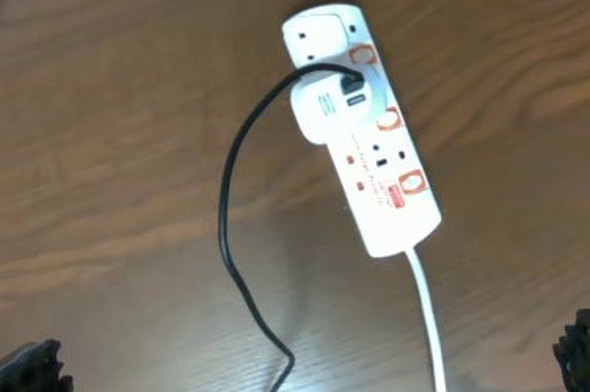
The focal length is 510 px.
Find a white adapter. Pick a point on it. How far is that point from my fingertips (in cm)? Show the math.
Where the fingertips would meet: at (292, 371), depth ≈ 9.5 cm
White adapter: at (349, 116), depth ≈ 37.6 cm
Forward = object depth − fingertip depth = 37.6 − 9.5 = 28.1 cm
Right of the fingertips ≈ 4.1 cm
Down from the fingertips ≈ -8.5 cm
Distance = √(forward² + right² + down²) = √(28.1² + 4.1² + (-8.5)²) = 29.6 cm
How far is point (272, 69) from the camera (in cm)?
43.9
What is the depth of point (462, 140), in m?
0.431
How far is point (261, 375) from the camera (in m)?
0.436
